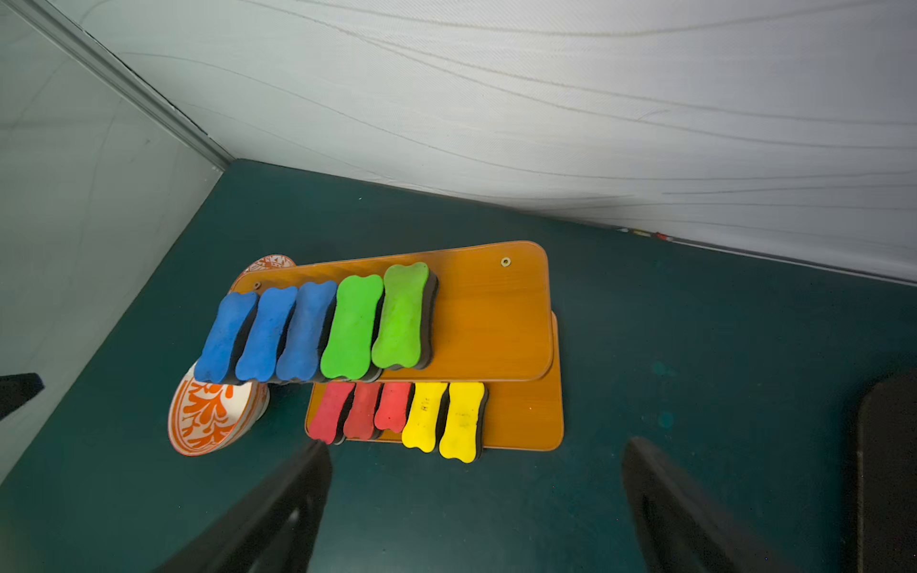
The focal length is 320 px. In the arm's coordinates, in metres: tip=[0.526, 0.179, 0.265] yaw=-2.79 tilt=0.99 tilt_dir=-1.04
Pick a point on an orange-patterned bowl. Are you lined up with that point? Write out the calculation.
Orange-patterned bowl: at (208, 421)
Where the gripper would land if lowered vertically: (537, 470)
Offset right in the image ≈ -0.373 m
Offset up in the image ≈ 0.044 m
Image right, in the arm's axes = (cos(yaw), sin(yaw)) = (cos(-2.79), sin(-2.79)) = (-0.939, -0.344)
Image up, in the arm's axes = (-sin(yaw), cos(yaw)) = (0.344, -0.939)
Move = offset right × image right + offset up × image up = -0.373 × (-0.939, -0.344) + 0.044 × (0.344, -0.939) = (0.365, 0.087) m
Goal = tip + move = (0.526, 0.179) + (0.365, 0.087) = (0.891, 0.266) m
Distance to move = √(0.365² + 0.087²) = 0.375 m
Lined up (within 0.02 m)? 0.375 ≥ 0.02, so no
